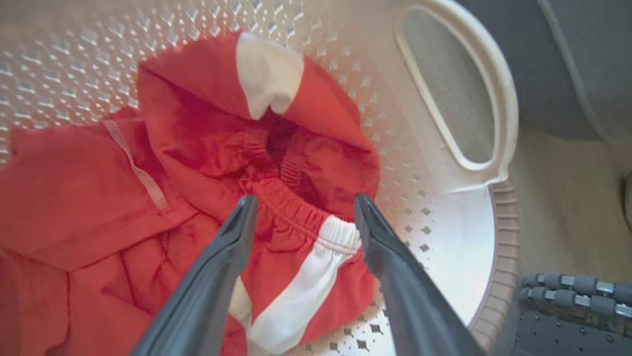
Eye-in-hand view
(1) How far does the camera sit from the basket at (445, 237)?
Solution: Roughly 152 millimeters
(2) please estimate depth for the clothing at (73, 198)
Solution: Roughly 132 millimeters
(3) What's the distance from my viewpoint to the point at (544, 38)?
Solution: Roughly 272 millimeters
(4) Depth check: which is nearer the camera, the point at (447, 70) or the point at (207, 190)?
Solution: The point at (207, 190)
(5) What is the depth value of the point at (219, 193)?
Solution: Roughly 154 millimeters
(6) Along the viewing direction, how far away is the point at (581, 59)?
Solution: Roughly 254 millimeters
